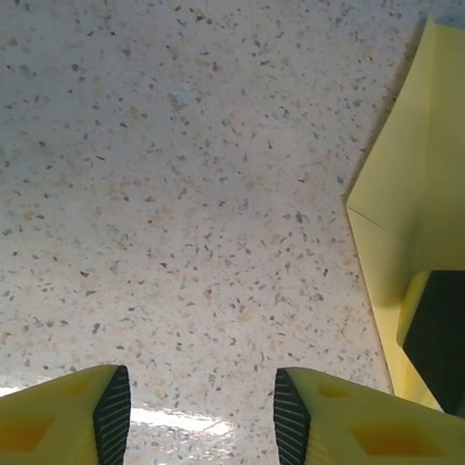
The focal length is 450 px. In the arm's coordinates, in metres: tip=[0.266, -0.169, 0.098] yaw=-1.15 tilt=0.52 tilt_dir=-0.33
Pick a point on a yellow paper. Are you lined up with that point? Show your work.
Yellow paper: pixel (459, 188)
Going straight down, the gripper lands at: (120, 289)
Error right in the picture ≈ 0.172 m
Error up in the picture ≈ 0.038 m
Picture right, in the arm's axes = (cos(yaw), sin(yaw)) = (cos(-1.15), sin(-1.15)) = (0.408, -0.913)
Picture up, in the arm's axes = (-sin(yaw), cos(yaw)) = (0.913, 0.408)
Move = error right × picture right + error up × picture up = 0.172 × (0.408, -0.913) + 0.038 × (0.913, 0.408) = (0.105, -0.142) m
Goal = tip + move = (0.266, -0.169) + (0.105, -0.142) = (0.371, -0.311) m
Length of the move = √(0.105² + (-0.142)²) = 0.177 m
Lined up (within 0.02 m)? 0.177 ≥ 0.02, so no
